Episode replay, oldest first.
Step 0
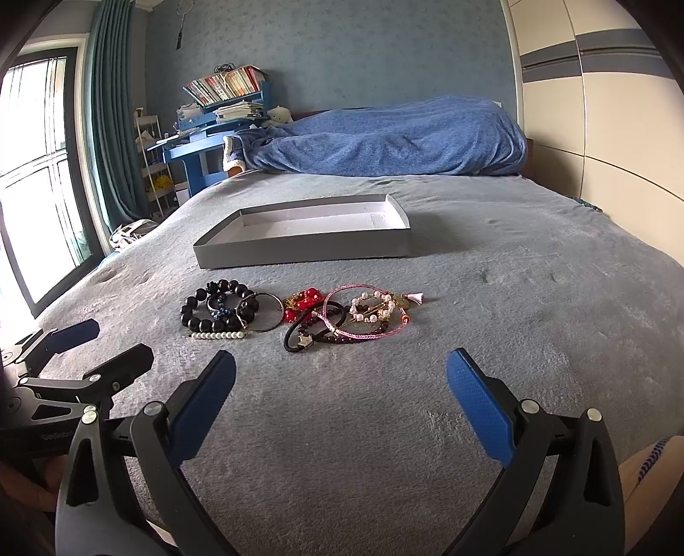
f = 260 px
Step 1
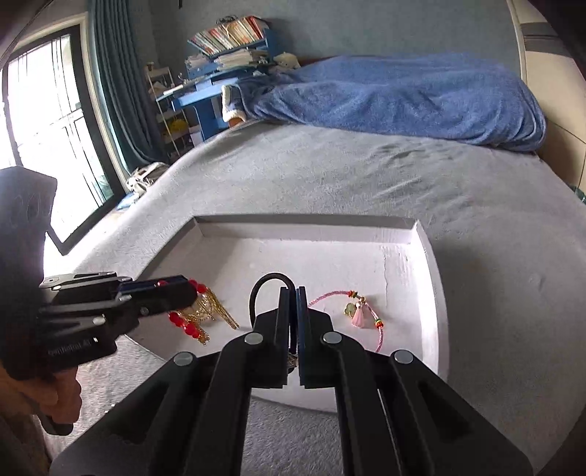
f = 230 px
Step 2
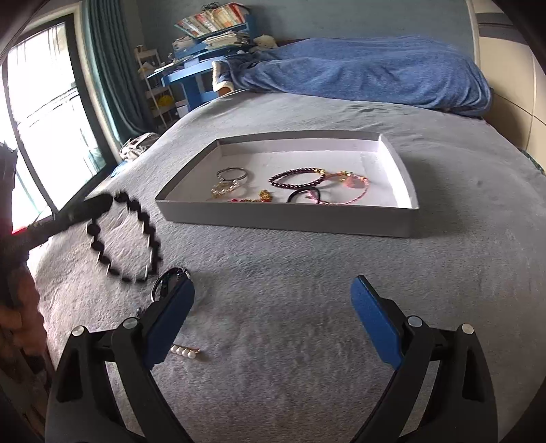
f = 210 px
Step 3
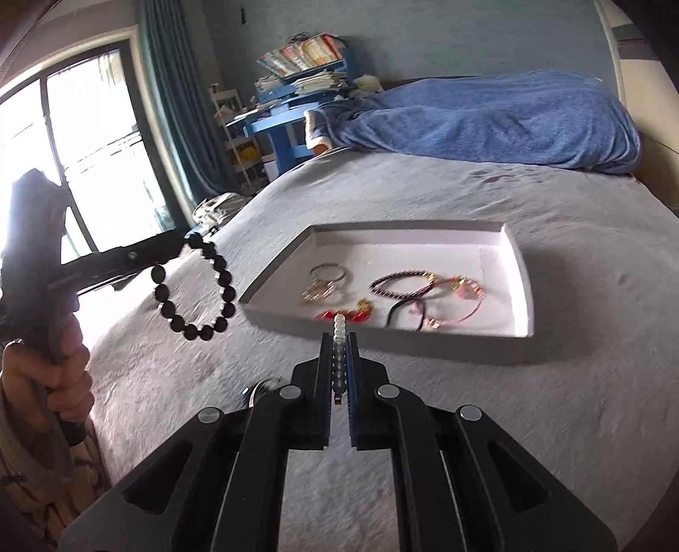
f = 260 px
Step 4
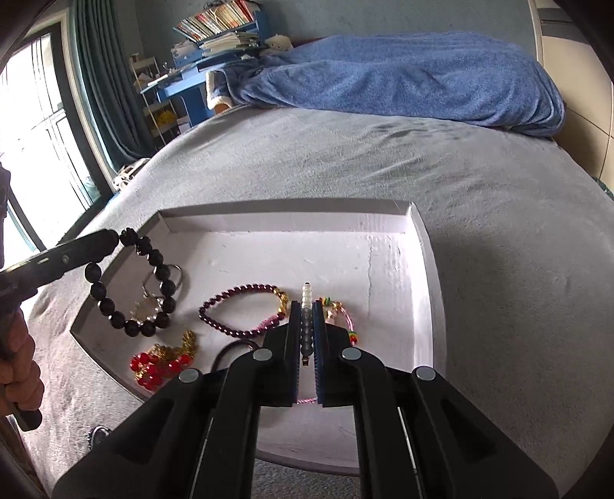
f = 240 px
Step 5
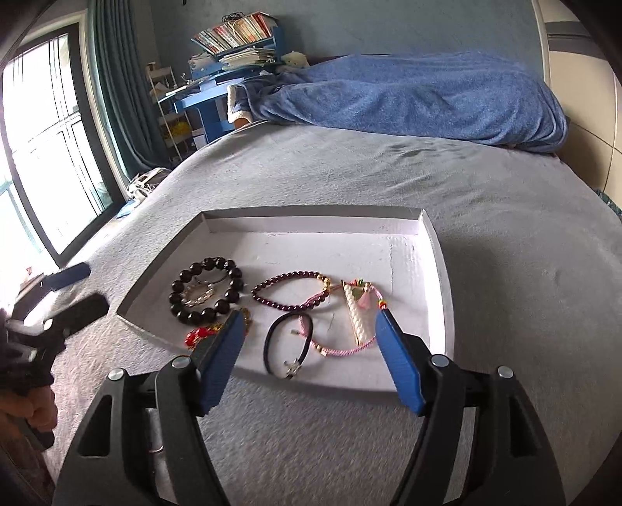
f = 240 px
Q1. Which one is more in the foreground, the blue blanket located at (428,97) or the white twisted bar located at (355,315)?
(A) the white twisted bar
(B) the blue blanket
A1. A

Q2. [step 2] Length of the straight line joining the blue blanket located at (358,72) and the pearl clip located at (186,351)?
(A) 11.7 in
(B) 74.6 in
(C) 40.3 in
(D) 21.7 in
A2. C

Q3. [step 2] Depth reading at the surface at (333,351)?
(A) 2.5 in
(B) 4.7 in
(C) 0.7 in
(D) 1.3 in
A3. B

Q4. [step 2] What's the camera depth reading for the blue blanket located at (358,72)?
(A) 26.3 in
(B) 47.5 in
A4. A

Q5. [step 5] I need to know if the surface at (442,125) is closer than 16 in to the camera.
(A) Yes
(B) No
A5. B

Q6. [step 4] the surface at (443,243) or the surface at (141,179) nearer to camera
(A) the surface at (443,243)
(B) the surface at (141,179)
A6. A

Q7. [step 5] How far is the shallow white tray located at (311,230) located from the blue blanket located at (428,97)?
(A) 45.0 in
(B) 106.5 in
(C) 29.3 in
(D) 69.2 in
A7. C

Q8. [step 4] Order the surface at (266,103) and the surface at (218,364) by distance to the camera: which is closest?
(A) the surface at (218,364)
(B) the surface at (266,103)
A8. A

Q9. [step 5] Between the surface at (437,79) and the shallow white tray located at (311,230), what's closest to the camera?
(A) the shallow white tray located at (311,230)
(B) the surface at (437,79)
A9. A

